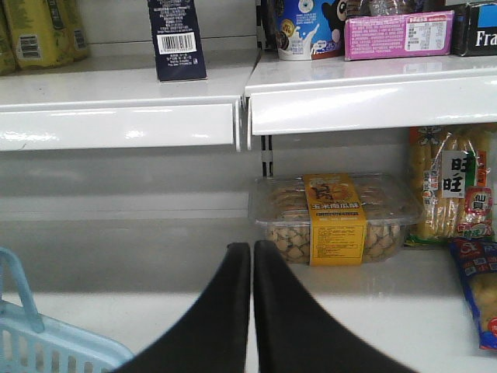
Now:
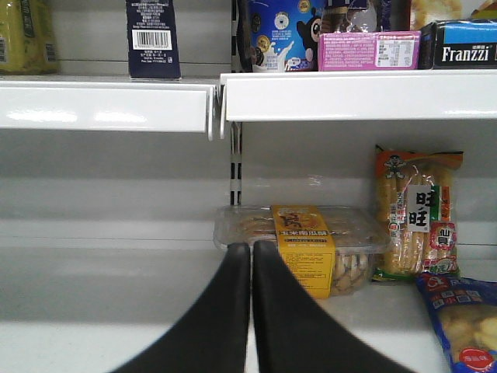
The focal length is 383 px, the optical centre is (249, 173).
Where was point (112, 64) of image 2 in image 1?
[139, 45]
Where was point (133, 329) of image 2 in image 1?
[181, 298]
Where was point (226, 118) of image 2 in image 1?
[252, 133]
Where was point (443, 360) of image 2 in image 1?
[473, 327]
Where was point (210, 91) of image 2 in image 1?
[236, 103]
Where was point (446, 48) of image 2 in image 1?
[480, 32]
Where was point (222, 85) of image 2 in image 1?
[247, 97]
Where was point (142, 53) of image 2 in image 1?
[168, 57]
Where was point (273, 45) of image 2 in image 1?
[298, 29]
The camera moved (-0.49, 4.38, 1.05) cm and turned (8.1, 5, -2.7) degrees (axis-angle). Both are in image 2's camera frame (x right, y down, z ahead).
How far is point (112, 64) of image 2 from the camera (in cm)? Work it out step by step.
In image 1: (139, 45)
Lens distortion: small
Without the rotation = (139, 45) rotated by (-8.1, -5, 2.7) degrees = (112, 94)
Shift in y = 94 − 64 = 30 px
Pixels from centre = 94 − 173 = -79 px
Depth = (focal length × move down − pixels from centre × move ahead) / shift = (383 × 4.38 − (-79) × 1.05) / 30 = (1677.54 − (-82.95)) / 30 = 1760.49 / 30 = 58.7 cm
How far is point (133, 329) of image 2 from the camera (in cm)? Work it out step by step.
In image 1: (181, 298)
Lens distortion: small
Without the rotation = (181, 298) rotated by (-8.1, -5, 2.7) degrees = (133, 360)
Shift in y = 360 − 329 = 31 px
Pixels from centre = 360 − 173 = 187 px
Depth = (focal length × move down − pixels from centre × move ahead) / shift = (383 × 4.38 − 187 × 1.05) / 31 = (1677.54 − 196.35) / 31 = 1481.19 / 31 = 47.8 cm
